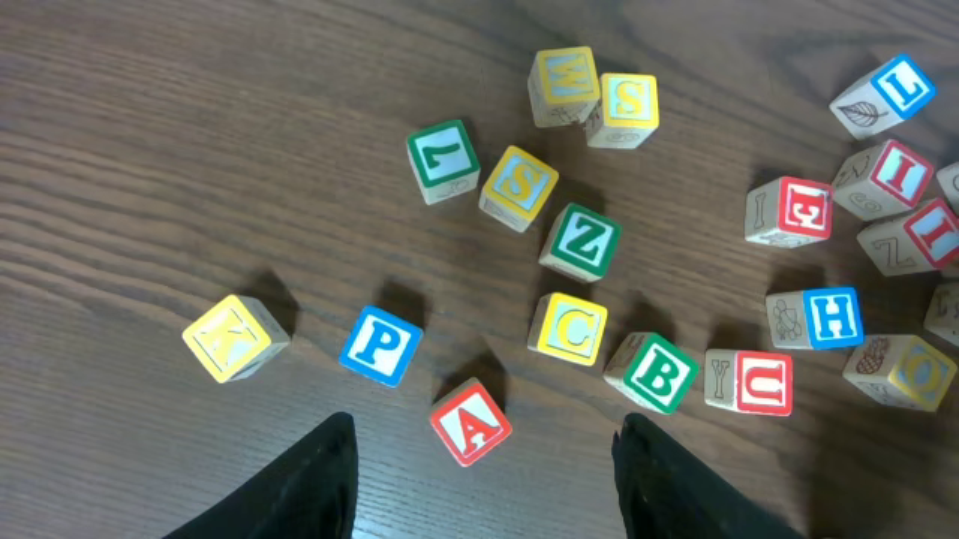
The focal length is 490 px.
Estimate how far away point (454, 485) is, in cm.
25.2
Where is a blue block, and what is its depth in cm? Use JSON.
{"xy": [378, 352], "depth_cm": 22.8}
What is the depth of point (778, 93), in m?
0.298
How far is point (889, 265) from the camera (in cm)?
28.0
